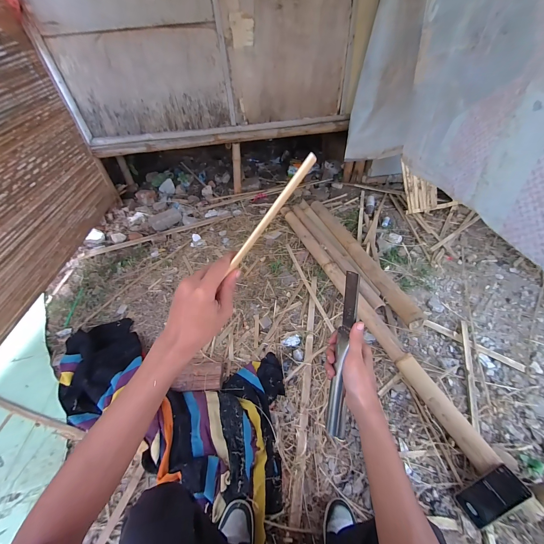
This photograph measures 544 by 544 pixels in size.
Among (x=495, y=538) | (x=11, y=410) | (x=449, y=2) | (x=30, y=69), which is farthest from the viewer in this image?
(x=30, y=69)

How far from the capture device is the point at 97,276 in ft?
4.475

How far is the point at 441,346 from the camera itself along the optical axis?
3.341 ft

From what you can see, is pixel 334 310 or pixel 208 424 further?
pixel 334 310

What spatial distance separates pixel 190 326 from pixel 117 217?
6.169 ft

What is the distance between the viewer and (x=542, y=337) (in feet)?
3.345

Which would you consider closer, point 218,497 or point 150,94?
point 218,497

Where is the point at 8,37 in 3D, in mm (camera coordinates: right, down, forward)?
(-1143, -1019, 1064)

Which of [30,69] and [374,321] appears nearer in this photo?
[374,321]

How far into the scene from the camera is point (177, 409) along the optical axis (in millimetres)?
847

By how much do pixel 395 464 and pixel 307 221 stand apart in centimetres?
141.8

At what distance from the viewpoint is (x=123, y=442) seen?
265 millimetres

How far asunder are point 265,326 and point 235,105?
1.379 metres

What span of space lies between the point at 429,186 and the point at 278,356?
1533 millimetres

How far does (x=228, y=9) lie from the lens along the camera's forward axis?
1.251 metres

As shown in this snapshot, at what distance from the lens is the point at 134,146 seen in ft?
5.280

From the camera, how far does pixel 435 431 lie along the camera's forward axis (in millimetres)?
780

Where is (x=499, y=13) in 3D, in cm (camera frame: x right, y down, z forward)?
(76.4, -87.1, 82.4)

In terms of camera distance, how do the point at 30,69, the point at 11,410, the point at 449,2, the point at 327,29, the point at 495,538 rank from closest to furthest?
the point at 495,538 < the point at 11,410 < the point at 449,2 < the point at 30,69 < the point at 327,29

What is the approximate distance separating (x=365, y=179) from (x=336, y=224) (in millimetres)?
785

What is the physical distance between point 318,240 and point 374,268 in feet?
1.163

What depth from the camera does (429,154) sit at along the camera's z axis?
4.094 ft

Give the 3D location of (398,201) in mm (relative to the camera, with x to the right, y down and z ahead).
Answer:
(935, -519, 1808)
